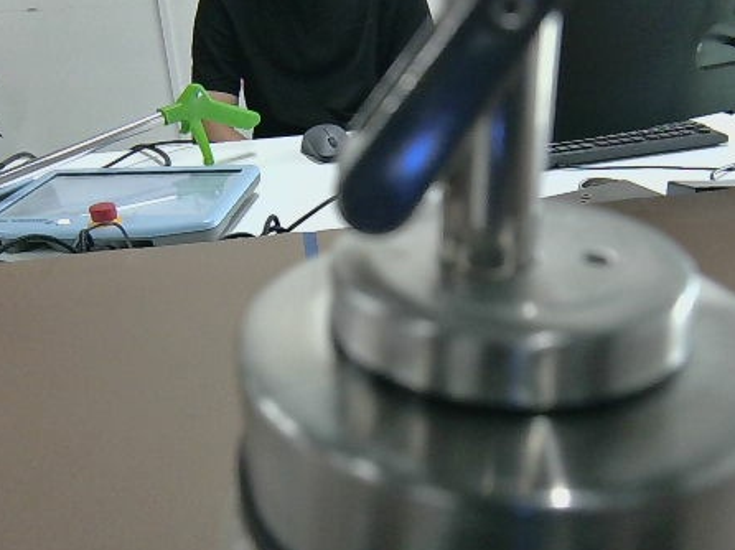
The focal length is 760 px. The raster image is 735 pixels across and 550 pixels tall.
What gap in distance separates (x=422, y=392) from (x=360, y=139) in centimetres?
4.7

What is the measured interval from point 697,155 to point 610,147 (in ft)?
0.41

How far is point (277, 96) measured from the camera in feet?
4.93

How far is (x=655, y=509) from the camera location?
0.411ft

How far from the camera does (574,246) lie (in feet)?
0.55

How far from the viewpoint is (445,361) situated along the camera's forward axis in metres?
0.14

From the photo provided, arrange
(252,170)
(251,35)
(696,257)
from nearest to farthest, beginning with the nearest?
(696,257)
(252,170)
(251,35)

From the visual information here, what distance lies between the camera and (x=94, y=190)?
0.97 m

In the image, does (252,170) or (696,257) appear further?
(252,170)

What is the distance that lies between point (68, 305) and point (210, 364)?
0.456 feet

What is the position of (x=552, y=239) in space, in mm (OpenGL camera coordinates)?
(41, 8, -168)

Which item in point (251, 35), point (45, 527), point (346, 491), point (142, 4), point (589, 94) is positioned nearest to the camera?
point (346, 491)

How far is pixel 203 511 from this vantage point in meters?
0.33

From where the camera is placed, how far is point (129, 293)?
0.53m

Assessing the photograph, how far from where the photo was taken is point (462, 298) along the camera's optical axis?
143mm

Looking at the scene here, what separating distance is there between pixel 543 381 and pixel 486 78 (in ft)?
0.17

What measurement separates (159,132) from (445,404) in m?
1.15

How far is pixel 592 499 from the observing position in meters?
0.12

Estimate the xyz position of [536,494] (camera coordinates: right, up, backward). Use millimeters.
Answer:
(27, -36, -121)

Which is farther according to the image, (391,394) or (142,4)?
(142,4)

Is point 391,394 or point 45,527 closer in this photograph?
point 391,394

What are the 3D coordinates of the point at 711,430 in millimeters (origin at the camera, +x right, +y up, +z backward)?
(64, -29, -138)

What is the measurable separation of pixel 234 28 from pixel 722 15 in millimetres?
982
